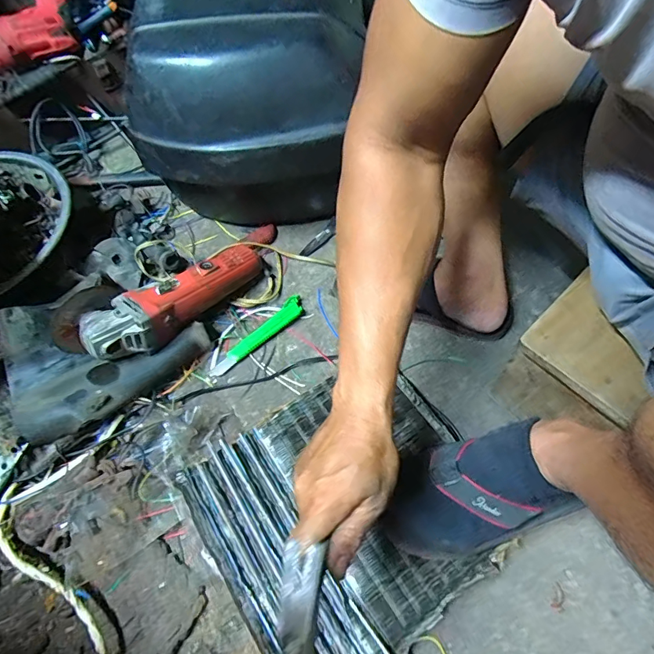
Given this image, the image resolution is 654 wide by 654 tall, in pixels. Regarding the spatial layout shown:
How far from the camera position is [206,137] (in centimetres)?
56.8

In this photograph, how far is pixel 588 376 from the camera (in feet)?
1.51

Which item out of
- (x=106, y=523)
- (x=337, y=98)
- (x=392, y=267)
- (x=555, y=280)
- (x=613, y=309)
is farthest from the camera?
(x=555, y=280)

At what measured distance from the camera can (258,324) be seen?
26.36 inches

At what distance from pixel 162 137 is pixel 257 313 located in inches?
10.80

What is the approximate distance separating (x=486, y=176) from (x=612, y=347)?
24.3cm

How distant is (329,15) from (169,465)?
1.965 feet

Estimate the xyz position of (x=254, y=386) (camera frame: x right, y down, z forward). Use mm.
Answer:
(-100, 81, 619)

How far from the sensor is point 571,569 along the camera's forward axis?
51.5cm

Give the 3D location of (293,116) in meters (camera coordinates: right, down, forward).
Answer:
(-0.042, -0.269, 0.559)

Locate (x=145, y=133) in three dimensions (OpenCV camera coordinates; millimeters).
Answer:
(-242, -259, 586)

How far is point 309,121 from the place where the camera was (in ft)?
1.86

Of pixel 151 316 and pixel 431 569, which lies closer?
pixel 431 569

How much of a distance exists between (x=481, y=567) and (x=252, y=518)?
25.4 cm

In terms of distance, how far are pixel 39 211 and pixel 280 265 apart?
0.37 m

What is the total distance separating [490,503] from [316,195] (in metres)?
0.49

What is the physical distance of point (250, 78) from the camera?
527 millimetres

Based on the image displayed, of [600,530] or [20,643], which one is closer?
[20,643]

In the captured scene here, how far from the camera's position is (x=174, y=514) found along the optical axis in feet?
1.73

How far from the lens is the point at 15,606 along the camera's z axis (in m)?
0.48

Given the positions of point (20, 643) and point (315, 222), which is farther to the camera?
point (315, 222)

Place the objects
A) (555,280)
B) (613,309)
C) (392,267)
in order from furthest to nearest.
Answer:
(555,280), (613,309), (392,267)

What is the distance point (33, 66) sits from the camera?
74.8 cm
